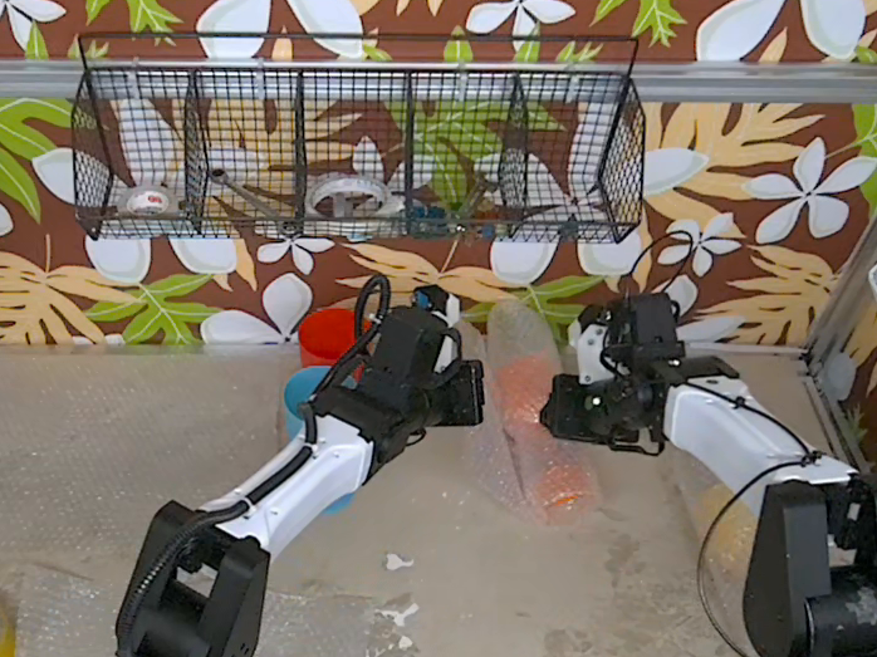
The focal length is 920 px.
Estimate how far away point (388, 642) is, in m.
0.97
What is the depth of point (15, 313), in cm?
122.6
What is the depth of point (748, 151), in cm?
103.8
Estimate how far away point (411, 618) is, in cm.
98.6
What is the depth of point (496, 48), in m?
0.94
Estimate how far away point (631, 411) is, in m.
0.82
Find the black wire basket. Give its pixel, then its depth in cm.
(236, 136), 101.9 cm
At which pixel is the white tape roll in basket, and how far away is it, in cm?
(346, 184), 100.0 cm
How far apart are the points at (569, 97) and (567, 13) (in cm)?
7.9
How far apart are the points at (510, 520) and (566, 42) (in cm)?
50.9
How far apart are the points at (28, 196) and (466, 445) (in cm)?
59.0
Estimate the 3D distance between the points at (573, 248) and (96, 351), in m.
0.65
